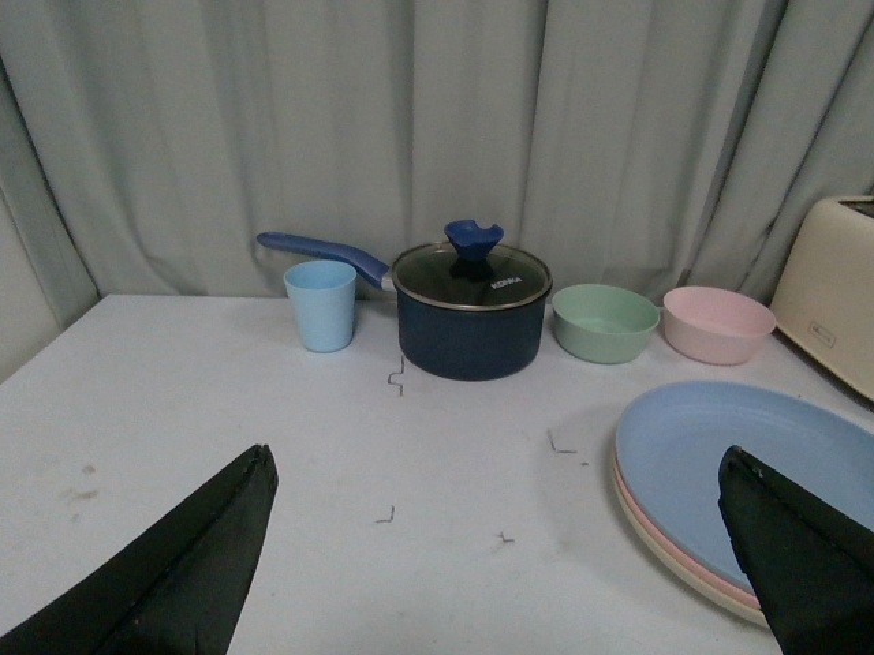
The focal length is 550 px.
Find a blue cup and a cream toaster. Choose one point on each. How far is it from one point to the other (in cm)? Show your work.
Blue cup: pixel (320, 285), depth ~ 60.9 cm
Cream toaster: pixel (824, 296), depth ~ 58.0 cm
Offset in the image plane ~ 54.7 cm
Depth offset = 60.9 - 58.0 = 2.9 cm
Straight-line distance = sqrt(offset in the image plane**2 + depth offset**2) = sqrt(54.7**2 + 2.9**2) = 54.8 cm
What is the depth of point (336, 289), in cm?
56.0
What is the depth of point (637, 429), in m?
0.456
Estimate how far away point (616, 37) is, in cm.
50.8
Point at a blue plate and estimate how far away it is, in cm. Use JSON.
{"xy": [675, 433], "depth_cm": 47.0}
